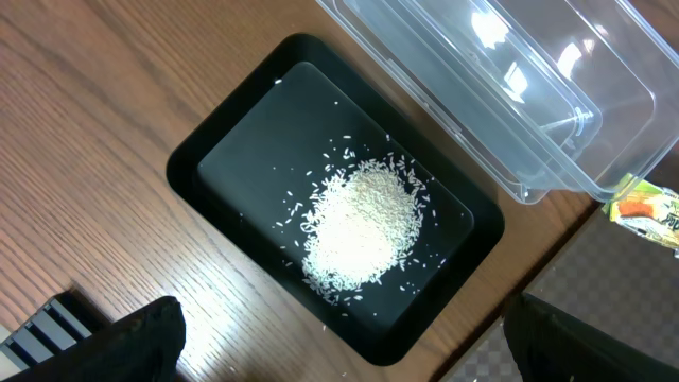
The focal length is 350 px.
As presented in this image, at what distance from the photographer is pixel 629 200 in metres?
0.359

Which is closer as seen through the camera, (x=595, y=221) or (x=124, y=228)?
(x=124, y=228)

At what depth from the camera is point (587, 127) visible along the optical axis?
36.4 centimetres

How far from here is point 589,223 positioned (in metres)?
0.372

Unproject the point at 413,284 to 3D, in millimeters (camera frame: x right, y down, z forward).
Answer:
(73, 95, 351)

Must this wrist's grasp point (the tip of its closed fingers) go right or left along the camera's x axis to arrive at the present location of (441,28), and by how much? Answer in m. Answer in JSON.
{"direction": "right", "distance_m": 0.076}

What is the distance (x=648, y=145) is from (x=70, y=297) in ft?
1.719

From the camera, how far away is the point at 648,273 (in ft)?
1.242

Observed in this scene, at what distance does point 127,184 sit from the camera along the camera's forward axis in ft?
1.078

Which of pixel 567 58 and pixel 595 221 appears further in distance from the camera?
pixel 595 221

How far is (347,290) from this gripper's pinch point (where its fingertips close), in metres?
0.257

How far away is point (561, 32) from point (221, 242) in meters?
0.389

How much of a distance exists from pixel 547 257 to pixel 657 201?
0.126 m

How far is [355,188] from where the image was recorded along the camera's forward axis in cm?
34.9

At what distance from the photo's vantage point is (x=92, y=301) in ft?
1.052

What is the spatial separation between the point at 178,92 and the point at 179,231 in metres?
0.136

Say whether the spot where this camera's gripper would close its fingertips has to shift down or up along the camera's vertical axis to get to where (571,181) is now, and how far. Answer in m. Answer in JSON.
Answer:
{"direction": "up", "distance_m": 0.042}

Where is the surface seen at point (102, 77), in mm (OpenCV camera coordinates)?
(-233, -110, 331)

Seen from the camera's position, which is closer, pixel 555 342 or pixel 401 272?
pixel 555 342

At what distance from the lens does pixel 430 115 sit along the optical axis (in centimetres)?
36.2

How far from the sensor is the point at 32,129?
322 mm

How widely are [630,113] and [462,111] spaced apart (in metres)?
0.155

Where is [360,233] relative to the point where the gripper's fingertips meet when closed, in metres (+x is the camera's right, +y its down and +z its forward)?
(0.019, 0.009, 0.251)

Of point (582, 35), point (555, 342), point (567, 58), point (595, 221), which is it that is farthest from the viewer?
point (595, 221)

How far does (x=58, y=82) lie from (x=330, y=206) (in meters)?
0.287

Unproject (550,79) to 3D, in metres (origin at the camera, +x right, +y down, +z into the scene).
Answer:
(0.223, -0.121, 0.367)

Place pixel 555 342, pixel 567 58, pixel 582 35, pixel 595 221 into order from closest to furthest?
1. pixel 555 342
2. pixel 582 35
3. pixel 567 58
4. pixel 595 221
